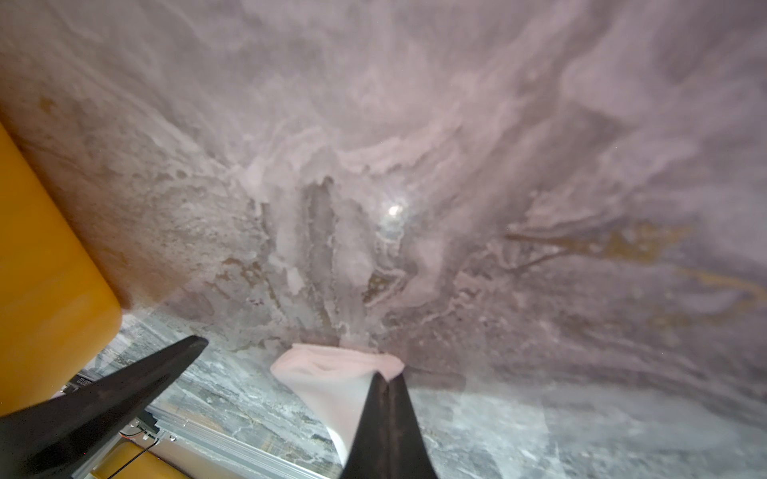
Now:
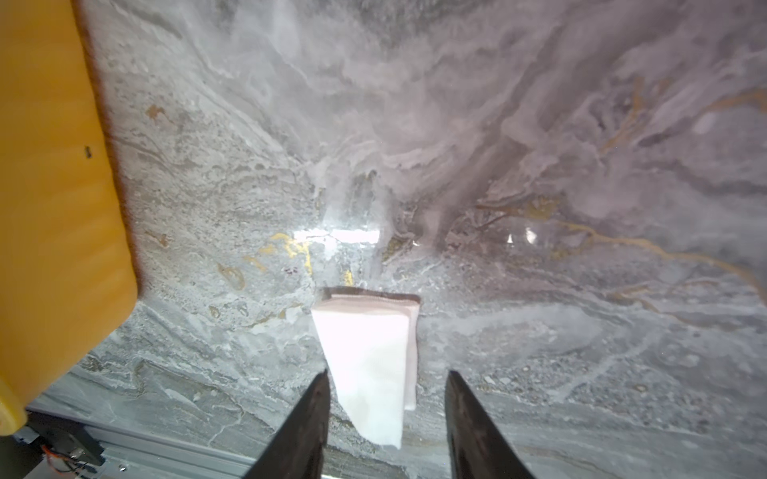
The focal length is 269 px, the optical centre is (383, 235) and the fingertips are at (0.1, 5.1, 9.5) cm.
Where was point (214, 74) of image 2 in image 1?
[80, 38]
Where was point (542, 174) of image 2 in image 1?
[653, 179]
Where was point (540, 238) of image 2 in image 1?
[631, 293]
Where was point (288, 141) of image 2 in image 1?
[202, 136]
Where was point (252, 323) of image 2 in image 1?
[234, 348]
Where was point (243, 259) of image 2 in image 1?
[203, 285]
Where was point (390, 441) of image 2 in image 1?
out of view
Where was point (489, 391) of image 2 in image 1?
[528, 464]
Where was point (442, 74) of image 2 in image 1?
out of view
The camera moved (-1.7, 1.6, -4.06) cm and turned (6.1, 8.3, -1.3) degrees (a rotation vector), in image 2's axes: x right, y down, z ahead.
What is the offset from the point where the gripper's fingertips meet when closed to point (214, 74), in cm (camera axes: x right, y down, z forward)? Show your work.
Match in image 1: (80, 38)
Lens distortion: small
Without the rotation = (80, 38) rotated by (-6.1, -8.3, 1.3) degrees = (10, 39)
Shift in x = 10 − 214 = -204 px
Pixels from centre = 10 − 383 = -373 px
Depth = (focal length × move right − pixels from centre × move ahead) ÷ shift = (269 × (-1.7) − (-373) × (-4.06)) ÷ (-204) = (-457.3 − 1514.38) ÷ (-204) = -1971.68 ÷ (-204) = 9.7 cm
Right of the camera ≈ -6.1 cm
Down from the camera ≈ -5.4 cm
Offset = (right, down, depth) − fingertips = (-6.1, -5.4, 9.7) − (0.1, 5.1, 9.5) = (-6.2, -10.5, 0.2) cm
Between the fingers? no
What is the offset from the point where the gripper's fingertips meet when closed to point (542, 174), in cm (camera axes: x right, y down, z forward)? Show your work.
Match in image 1: (653, 179)
Lens distortion: small
Without the rotation = (653, 179) rotated by (-6.1, -8.3, 1.3) degrees = (582, 218)
Shift in y = 218 − 174 = 44 px
Pixels from centre = 218 − 235 = -17 px
Depth = (focal length × move down − pixels from centre × move ahead) ÷ shift = (269 × 1.6 − (-17) × (-4.06)) ÷ 44 = (430.4 − 69.02) ÷ 44 = 361.38 ÷ 44 = 8.2 cm
Right of the camera ≈ 4.8 cm
Down from the camera ≈ -1.7 cm
Offset = (right, down, depth) − fingertips = (4.8, -1.7, 8.2) − (0.1, 5.1, 9.5) = (4.7, -6.8, -1.3) cm
Between the fingers? no
